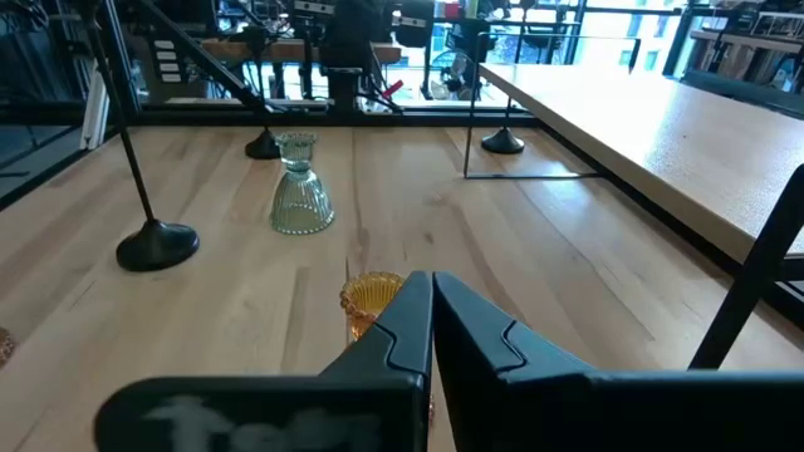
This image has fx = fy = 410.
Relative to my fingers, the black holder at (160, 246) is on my left.
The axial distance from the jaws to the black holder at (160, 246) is 238 millimetres.
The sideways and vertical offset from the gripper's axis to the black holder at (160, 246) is 226 millimetres to the left and 90 millimetres down.
